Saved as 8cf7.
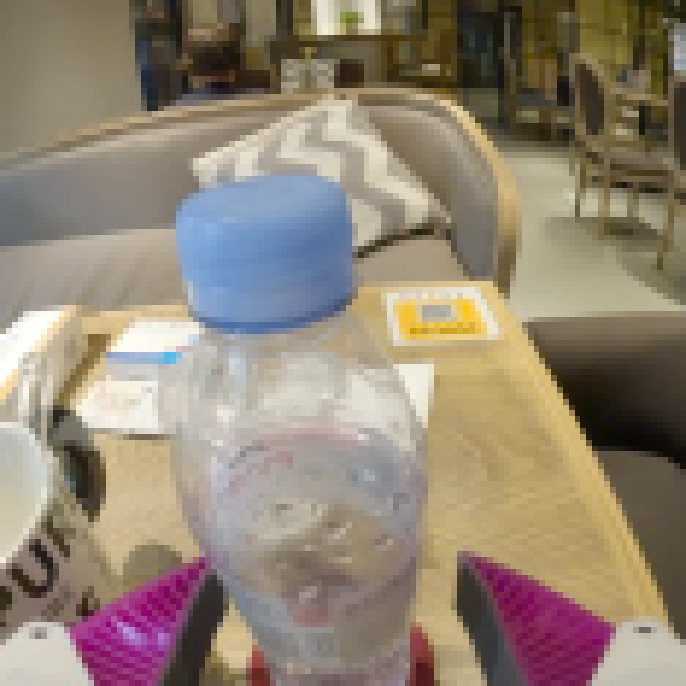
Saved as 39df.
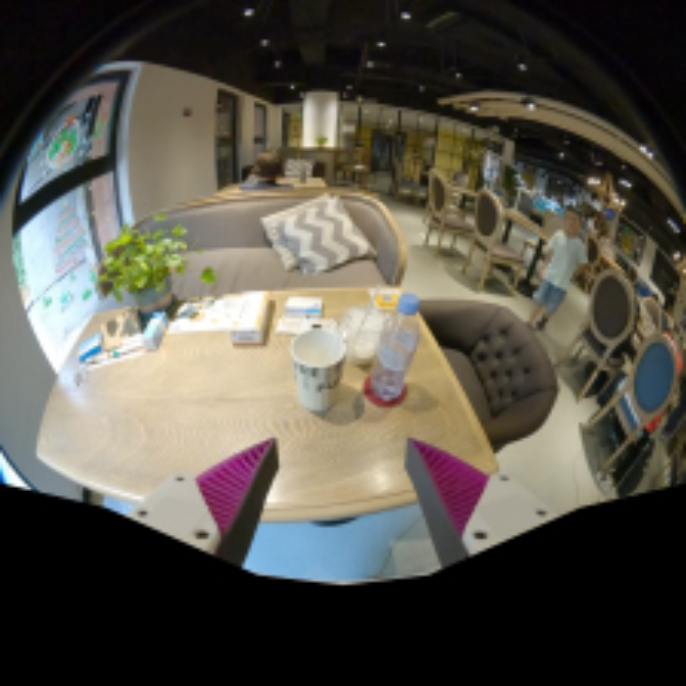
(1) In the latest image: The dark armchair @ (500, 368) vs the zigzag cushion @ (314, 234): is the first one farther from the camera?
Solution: No
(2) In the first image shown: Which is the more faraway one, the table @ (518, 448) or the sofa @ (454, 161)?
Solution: The more distant is the sofa.
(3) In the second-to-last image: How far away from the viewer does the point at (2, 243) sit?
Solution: I'd say 4.7 feet.
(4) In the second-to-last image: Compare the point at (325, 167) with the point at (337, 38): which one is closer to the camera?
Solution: It looks like the point at (325, 167) is nearer.
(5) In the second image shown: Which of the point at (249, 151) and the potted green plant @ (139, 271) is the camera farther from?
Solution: It would be the point at (249, 151).
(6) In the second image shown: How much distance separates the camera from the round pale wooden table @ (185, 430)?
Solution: Maybe 1.4 feet.
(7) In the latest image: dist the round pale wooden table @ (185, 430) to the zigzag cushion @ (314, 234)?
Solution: About 3.8 feet, straight-line.
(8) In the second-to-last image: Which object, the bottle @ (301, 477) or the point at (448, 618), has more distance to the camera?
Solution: The point at (448, 618) lies farther out.
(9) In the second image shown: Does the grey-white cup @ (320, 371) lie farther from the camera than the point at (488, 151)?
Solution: No
